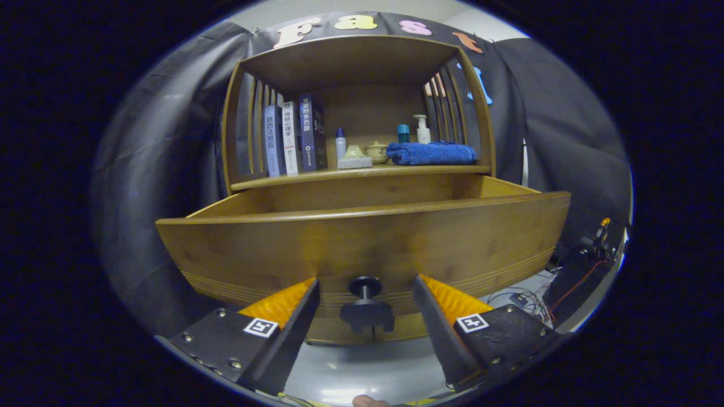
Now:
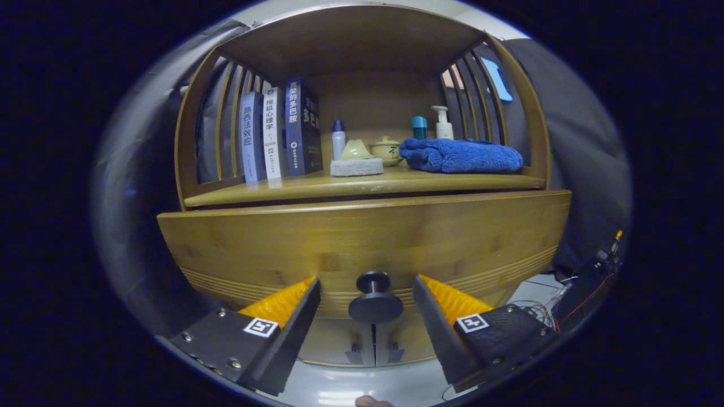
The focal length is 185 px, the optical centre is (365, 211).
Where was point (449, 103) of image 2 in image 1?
[429, 110]
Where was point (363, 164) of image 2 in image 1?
[359, 161]
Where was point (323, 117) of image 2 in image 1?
[328, 124]
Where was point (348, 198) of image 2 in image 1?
[349, 178]
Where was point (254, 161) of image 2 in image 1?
[276, 160]
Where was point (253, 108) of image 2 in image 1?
[274, 118]
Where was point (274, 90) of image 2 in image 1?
[290, 104]
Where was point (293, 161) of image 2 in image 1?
[307, 160]
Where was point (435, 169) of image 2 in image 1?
[406, 163]
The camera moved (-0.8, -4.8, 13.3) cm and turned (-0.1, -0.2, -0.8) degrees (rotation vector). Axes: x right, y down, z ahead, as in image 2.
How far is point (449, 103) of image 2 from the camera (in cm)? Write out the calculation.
Same point in image 1: (429, 110)
Lens distortion: too large to triangulate
Depth ≈ 42.9 cm
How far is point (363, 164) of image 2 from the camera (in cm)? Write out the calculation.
Same point in image 1: (359, 161)
Lens distortion: too large to triangulate
Depth ≈ 23.2 cm
